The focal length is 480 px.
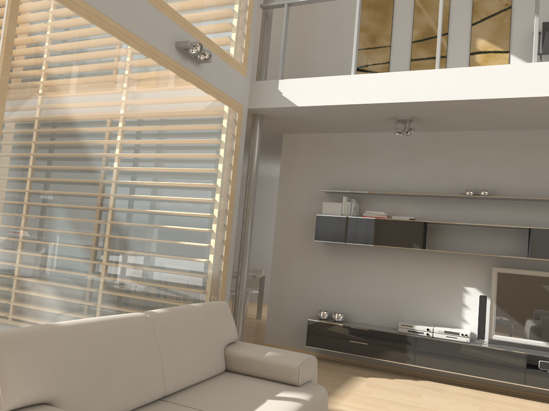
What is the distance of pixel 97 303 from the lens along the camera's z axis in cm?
327

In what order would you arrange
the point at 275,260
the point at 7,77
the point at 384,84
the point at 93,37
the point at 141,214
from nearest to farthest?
the point at 7,77 < the point at 93,37 < the point at 141,214 < the point at 384,84 < the point at 275,260

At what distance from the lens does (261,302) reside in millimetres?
8057

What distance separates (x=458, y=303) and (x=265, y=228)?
18.6 ft

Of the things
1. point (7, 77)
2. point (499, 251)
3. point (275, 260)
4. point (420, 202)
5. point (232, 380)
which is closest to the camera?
point (7, 77)

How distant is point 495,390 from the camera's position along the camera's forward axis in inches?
189

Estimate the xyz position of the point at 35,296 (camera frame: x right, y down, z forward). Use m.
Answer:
(-1.41, 0.54, 2.81)

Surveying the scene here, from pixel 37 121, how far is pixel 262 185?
774 centimetres

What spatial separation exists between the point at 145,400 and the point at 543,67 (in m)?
3.96

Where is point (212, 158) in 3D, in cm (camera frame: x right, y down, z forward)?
(-59, -45, 451)

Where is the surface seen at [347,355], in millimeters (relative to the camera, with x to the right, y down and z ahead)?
(838, 1736, 5487)

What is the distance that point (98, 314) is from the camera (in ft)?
10.8

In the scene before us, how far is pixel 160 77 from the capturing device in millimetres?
3756

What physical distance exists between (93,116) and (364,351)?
3.64 m

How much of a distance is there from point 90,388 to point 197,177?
8.22ft

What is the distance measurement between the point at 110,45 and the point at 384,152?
11.1ft

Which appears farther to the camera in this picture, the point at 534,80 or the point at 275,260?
the point at 275,260

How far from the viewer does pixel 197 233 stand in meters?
4.35

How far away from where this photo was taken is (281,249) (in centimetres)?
597

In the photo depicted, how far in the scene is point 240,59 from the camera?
16.2 feet

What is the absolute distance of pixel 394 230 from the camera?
5138mm

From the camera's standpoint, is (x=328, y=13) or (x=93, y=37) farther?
(x=328, y=13)

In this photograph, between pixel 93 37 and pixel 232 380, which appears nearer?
pixel 232 380
